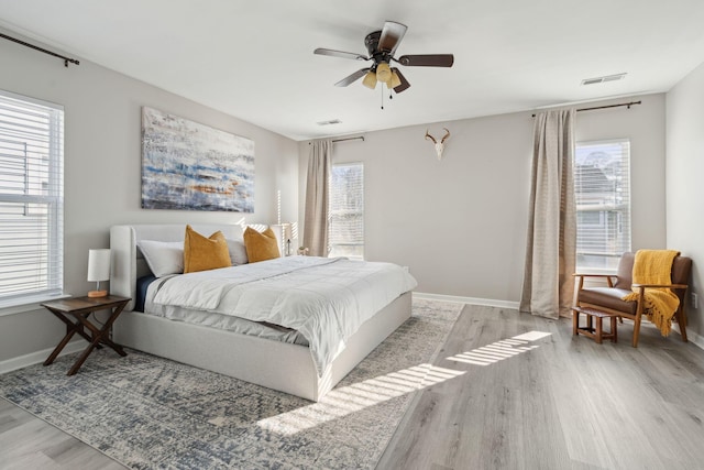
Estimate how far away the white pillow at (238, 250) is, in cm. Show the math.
Edges: (234, 238), (240, 265)
Physical size ≈ 33.6 cm
Size in the image = √((240 − 234)² + (265 − 238)²) = 28 px
Focal length ≈ 330 px
Depth = focal length × physical size ÷ size in the image = 330 × 33.6 ÷ 28 = 396.0 cm
